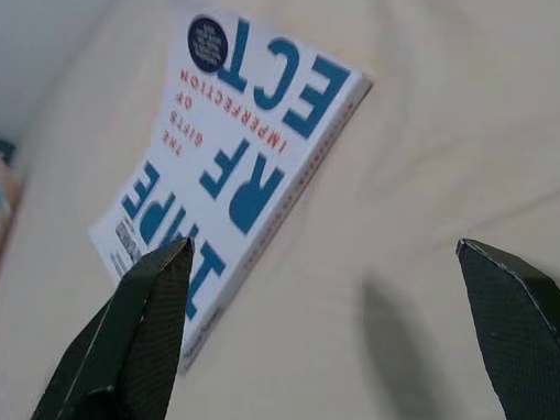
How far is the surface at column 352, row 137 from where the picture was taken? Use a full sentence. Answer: From the viewpoint of this photo, the surface at column 352, row 137 is 18.7cm away.
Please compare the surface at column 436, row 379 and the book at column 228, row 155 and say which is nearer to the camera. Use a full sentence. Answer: In the comparison between the surface at column 436, row 379 and the book at column 228, row 155, the closer to the camera is the surface at column 436, row 379.
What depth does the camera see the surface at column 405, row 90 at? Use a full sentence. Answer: Looking through the camera, the surface at column 405, row 90 is about 17.2cm away.
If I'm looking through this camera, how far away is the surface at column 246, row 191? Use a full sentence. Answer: The camera depth at the surface at column 246, row 191 is 22.4cm.
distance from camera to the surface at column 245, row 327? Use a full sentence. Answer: The camera is separated from the surface at column 245, row 327 by 19.4cm.
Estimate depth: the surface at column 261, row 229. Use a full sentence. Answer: The distance between the lens and the surface at column 261, row 229 is 20.7cm.
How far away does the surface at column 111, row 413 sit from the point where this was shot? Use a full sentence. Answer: The distance between the lens and the surface at column 111, row 413 is 6.7cm.
